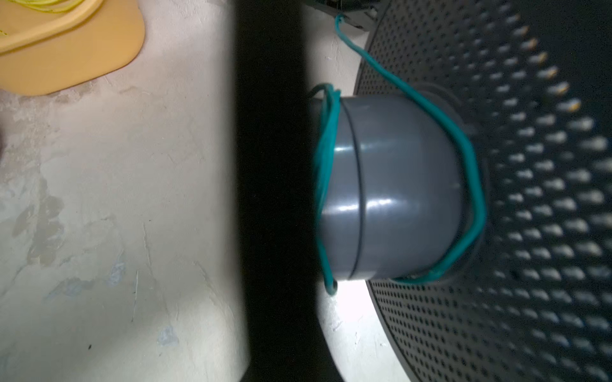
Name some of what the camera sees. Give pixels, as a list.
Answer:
- grey hub (397, 185)
- teal cable (470, 158)

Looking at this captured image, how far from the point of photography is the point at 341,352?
191 millimetres

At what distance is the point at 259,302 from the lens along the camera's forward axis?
0.638ft

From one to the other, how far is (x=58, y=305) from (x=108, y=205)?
0.290 ft

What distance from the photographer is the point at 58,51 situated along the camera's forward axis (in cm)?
16.7

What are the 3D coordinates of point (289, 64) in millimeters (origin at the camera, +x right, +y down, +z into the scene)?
(-4, -119, 226)

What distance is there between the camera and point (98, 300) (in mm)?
189

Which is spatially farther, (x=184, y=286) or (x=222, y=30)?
(x=222, y=30)

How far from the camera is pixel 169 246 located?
0.198m

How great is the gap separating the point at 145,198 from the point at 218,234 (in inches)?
2.99

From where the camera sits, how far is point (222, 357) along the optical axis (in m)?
0.187

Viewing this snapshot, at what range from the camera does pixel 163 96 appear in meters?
0.216

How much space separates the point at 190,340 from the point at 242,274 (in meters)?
0.068

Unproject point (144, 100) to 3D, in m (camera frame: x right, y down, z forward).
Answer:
(-0.149, -0.079, 0.214)

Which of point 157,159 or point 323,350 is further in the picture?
point 157,159

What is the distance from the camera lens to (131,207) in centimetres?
20.1

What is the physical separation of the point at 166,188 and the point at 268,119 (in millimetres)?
117

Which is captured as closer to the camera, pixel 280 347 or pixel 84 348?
pixel 280 347
